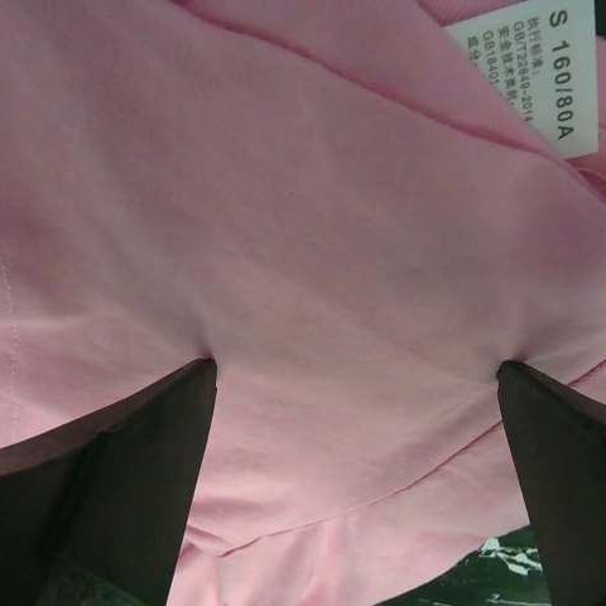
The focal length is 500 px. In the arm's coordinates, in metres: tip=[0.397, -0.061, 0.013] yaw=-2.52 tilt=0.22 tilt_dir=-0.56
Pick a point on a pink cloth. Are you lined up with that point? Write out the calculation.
Pink cloth: pixel (289, 192)
Where the gripper would land: (355, 372)
Gap right in the image ≈ -0.014 m
Gap up in the image ≈ 0.058 m
Image right, in the arm's axes = (cos(yaw), sin(yaw)) = (cos(-2.52), sin(-2.52)) = (-0.813, -0.582)
Image up, in the arm's axes = (-sin(yaw), cos(yaw)) = (0.582, -0.813)
Move = gap right × image right + gap up × image up = -0.014 × (-0.813, -0.582) + 0.058 × (0.582, -0.813) = (0.045, -0.039) m
Goal = tip + move = (0.397, -0.061) + (0.045, -0.039) = (0.442, -0.100) m
Distance to move = √(0.045² + (-0.039)²) = 0.060 m
Lined up (within 0.02 m)? 0.060 ≥ 0.02, so no
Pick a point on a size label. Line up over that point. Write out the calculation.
Size label: pixel (534, 47)
Where the gripper would land: (355, 372)
Gap right in the image ≈ 0.036 m
Gap up in the image ≈ 0.088 m
Image right, in the arm's axes = (cos(yaw), sin(yaw)) = (cos(-2.52), sin(-2.52)) = (-0.813, -0.582)
Image up, in the arm's axes = (-sin(yaw), cos(yaw)) = (0.582, -0.813)
Move = gap right × image right + gap up × image up = 0.036 × (-0.813, -0.582) + 0.088 × (0.582, -0.813) = (0.022, -0.092) m
Goal = tip + move = (0.397, -0.061) + (0.022, -0.092) = (0.419, -0.153) m
Distance to move = √(0.022² + (-0.092)²) = 0.095 m
Already lined up (within 0.02 m)? 0.095 ≥ 0.02, so no
